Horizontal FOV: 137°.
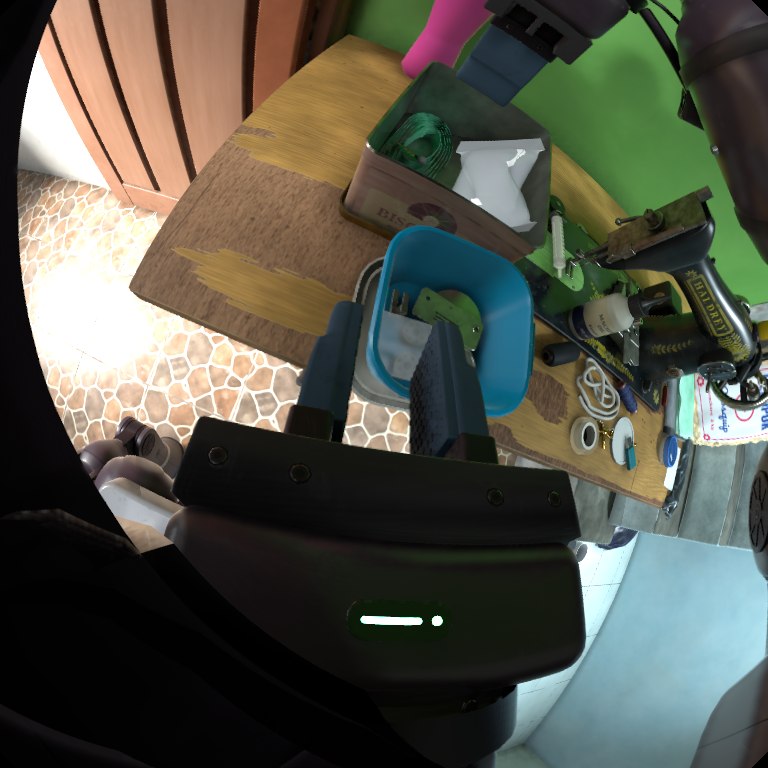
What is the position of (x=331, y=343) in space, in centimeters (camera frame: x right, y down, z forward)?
(-1.6, -1.2, 9.6)

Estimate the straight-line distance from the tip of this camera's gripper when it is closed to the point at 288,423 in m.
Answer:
0.066

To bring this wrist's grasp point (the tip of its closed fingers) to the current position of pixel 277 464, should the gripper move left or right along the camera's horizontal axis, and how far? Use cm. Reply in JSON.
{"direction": "left", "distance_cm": 2.4}

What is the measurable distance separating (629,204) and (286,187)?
62.3 centimetres

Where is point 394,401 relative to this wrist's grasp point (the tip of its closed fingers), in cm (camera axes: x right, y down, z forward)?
(0.6, 2.9, 11.9)

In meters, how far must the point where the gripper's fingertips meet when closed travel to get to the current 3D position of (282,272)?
0.150

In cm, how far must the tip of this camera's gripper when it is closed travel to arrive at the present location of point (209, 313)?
16.2

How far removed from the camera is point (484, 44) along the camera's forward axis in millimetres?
103

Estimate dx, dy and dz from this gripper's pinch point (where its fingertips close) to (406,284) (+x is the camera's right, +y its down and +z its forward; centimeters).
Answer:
(1.7, -6.8, 12.9)

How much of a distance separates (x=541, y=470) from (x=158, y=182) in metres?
1.120

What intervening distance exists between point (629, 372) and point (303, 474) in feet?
1.527

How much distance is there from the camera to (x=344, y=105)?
265 mm

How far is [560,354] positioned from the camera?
0.938 feet

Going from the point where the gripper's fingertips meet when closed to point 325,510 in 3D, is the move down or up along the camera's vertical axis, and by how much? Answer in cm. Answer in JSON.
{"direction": "down", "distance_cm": 3.9}

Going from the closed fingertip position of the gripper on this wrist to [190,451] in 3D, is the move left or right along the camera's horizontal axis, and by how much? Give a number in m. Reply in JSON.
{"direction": "left", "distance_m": 0.043}

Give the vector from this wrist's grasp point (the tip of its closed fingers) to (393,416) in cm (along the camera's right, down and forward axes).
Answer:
(2.9, 12.2, 92.2)

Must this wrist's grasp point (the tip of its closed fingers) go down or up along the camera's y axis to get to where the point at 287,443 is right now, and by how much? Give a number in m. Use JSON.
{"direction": "down", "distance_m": 0.028}

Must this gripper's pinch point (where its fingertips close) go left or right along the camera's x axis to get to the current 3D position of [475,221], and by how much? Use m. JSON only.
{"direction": "right", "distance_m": 0.065}

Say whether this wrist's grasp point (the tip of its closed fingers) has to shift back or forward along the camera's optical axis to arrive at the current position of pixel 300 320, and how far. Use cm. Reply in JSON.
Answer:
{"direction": "forward", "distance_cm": 10.4}

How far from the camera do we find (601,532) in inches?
35.56
